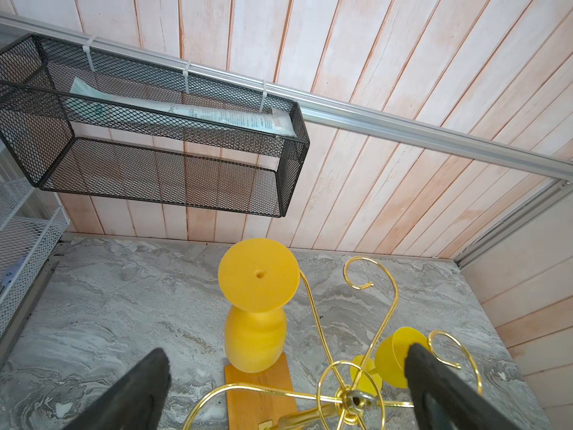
the surface at (449, 45) / the surface at (482, 141) distance: 0.210 meters
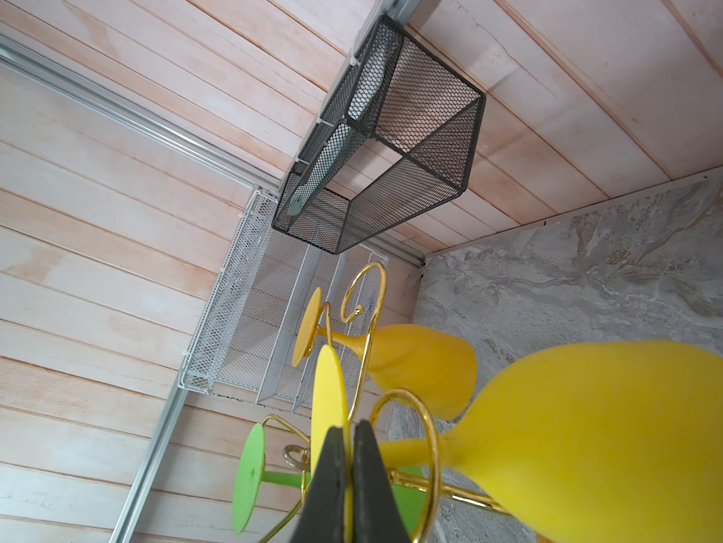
the surface at (343, 471) / the surface at (220, 377) distance: 0.584 meters
